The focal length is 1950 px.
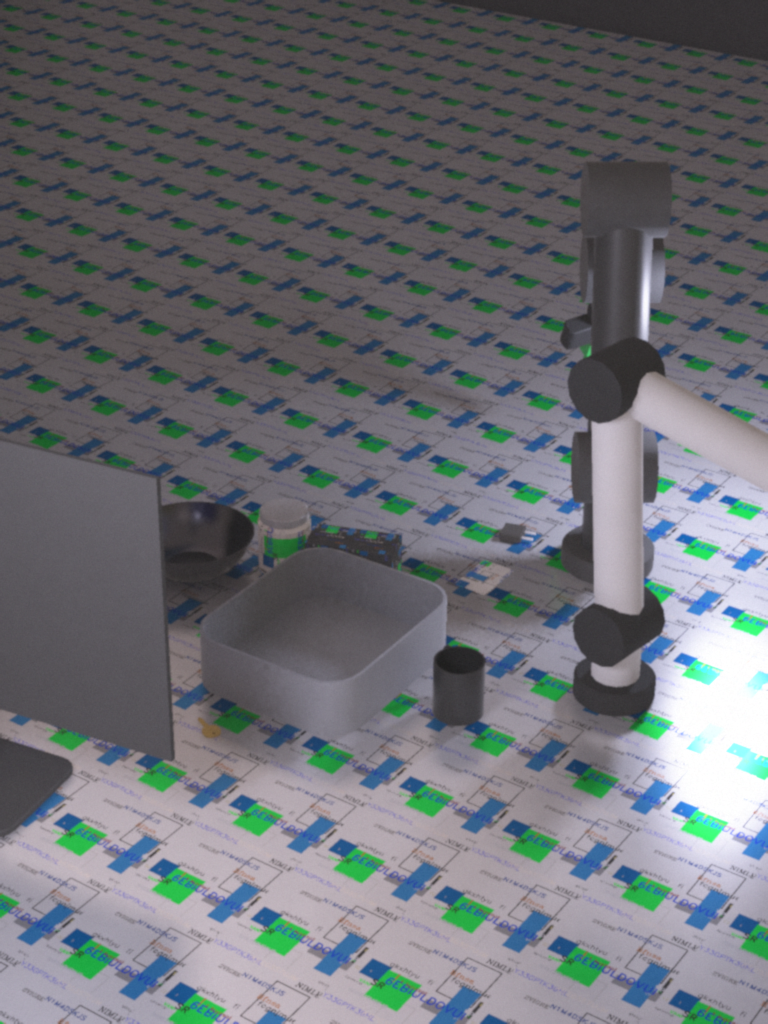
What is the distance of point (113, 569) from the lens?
7.227ft

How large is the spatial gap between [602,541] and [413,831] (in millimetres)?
451

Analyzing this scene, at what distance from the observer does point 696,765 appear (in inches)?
99.33

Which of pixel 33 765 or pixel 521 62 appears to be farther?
pixel 521 62

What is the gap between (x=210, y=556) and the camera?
9.737 feet

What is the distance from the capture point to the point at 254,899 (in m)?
2.286

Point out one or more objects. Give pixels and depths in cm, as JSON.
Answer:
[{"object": "plug", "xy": [514, 533], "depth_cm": 301.9}, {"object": "bin", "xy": [323, 640], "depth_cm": 276.8}]

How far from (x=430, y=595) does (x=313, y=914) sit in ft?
2.045

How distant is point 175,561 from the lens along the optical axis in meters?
2.954

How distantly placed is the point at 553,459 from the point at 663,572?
39.1 centimetres

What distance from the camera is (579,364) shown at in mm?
2428

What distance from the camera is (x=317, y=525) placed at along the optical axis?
9.569ft

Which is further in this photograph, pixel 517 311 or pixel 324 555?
pixel 517 311

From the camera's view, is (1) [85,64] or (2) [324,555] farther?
(1) [85,64]

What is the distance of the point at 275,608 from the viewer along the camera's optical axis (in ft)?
9.226

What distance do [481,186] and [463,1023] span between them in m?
2.657

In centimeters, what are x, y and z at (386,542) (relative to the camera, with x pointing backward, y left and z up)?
(-287.4, -0.4, -4.5)

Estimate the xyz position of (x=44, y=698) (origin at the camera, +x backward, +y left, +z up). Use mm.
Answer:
(-2347, 408, -224)
